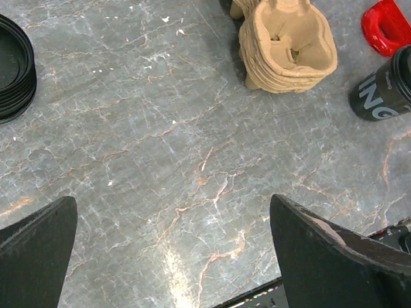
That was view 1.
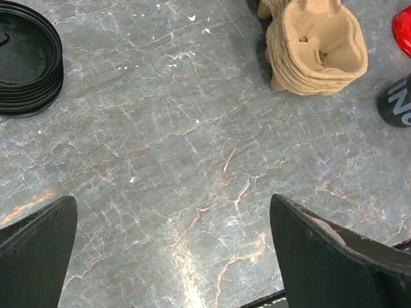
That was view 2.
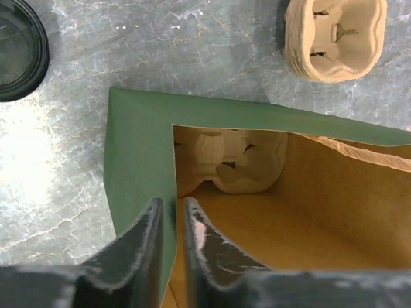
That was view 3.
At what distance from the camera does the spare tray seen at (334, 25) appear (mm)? Approx. 413 mm
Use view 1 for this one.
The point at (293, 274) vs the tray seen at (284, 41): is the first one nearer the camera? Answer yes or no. Yes
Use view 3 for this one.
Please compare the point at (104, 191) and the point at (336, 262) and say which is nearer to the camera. The point at (336, 262)
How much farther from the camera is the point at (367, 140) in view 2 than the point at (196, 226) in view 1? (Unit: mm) 114 mm
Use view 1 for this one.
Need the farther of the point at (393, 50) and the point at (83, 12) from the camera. The point at (393, 50)
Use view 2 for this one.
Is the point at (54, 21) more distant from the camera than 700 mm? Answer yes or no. No
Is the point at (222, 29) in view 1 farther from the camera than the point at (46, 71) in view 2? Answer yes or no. Yes
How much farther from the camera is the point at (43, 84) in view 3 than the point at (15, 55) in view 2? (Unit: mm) 53 mm
